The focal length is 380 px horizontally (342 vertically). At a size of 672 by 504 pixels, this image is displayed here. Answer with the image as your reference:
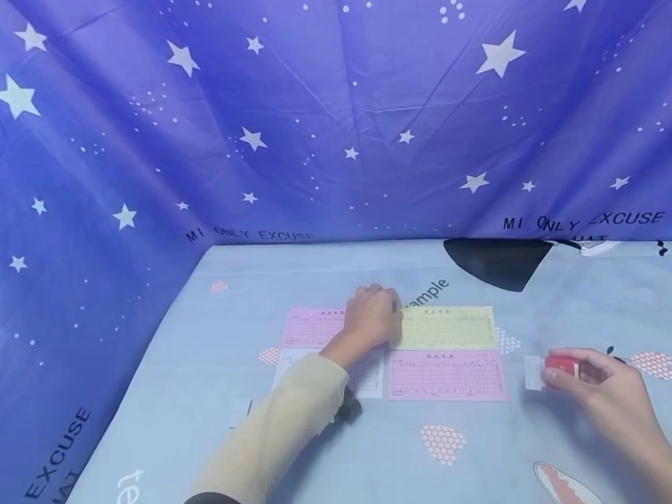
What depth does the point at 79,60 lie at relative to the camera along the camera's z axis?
1.650 ft

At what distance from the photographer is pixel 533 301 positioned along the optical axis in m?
0.591

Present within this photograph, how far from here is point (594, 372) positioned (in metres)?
0.401

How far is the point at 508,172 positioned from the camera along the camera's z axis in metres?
0.565

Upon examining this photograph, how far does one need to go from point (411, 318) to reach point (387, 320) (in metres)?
0.086

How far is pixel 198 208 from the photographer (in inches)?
29.41

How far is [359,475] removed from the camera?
46.6 centimetres

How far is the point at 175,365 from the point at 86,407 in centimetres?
12.6

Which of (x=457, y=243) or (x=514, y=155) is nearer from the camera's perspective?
(x=514, y=155)

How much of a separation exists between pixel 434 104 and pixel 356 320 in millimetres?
332

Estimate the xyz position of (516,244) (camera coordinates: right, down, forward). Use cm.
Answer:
(33.4, -1.5, 67.4)

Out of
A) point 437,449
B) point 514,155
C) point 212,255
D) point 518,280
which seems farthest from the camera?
point 212,255

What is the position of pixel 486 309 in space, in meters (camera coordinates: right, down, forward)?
(0.246, 0.103, 0.593)

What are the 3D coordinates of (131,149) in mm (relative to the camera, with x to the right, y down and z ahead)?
(-318, -178, 622)

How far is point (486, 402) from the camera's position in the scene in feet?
1.633

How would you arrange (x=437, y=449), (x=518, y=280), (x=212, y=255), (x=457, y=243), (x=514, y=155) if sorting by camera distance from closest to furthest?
1. (x=437, y=449)
2. (x=514, y=155)
3. (x=518, y=280)
4. (x=457, y=243)
5. (x=212, y=255)

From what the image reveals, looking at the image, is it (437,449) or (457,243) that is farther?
(457,243)

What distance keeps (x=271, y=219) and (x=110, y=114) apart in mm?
294

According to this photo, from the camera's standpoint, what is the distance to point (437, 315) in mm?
605

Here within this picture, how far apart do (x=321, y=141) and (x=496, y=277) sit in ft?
1.258

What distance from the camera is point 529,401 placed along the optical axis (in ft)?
1.596

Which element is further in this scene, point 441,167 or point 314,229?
point 314,229

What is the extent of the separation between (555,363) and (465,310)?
195 millimetres
